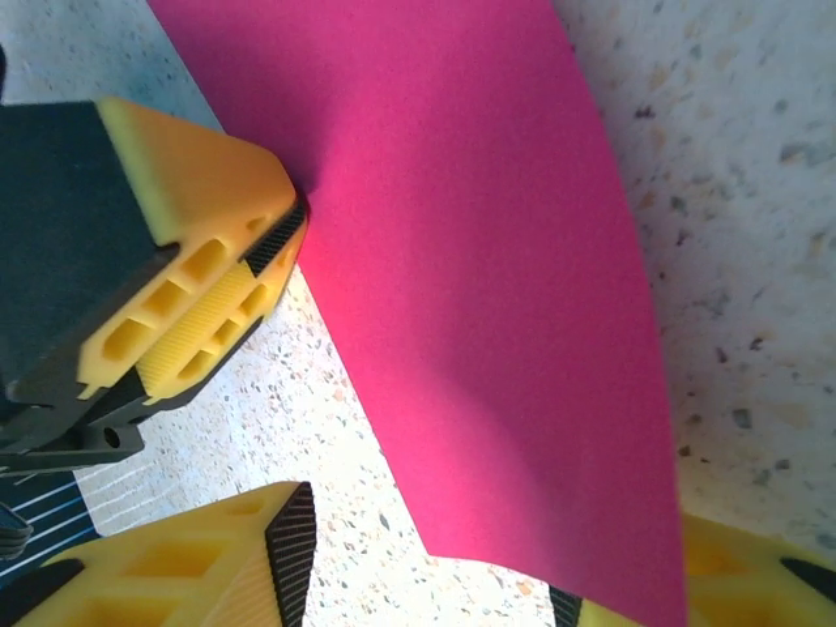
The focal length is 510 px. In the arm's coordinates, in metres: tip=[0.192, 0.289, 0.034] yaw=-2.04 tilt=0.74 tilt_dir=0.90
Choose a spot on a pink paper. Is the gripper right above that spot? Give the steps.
Pink paper: at (472, 261)
Spot straight below the gripper: (504, 450)
Offset right in the image ≈ -0.009 m
Offset up in the image ≈ 0.040 m
Image right, in the arm's axes = (cos(yaw), sin(yaw)) = (cos(-2.04), sin(-2.04)) = (-0.452, -0.892)
Image up, in the arm's axes = (-sin(yaw), cos(yaw)) = (0.892, -0.452)
Move = offset right · image right + offset up · image up = -0.009 · (-0.452, -0.892) + 0.040 · (0.892, -0.452) = (0.040, -0.010) m
New position = tip + move = (0.192, 0.289) + (0.040, -0.010) = (0.232, 0.279) m
Length of the move = √(0.040² + (-0.010)²) = 0.041 m
Lined up (within 0.02 m)? 0.041 ≥ 0.02, so no
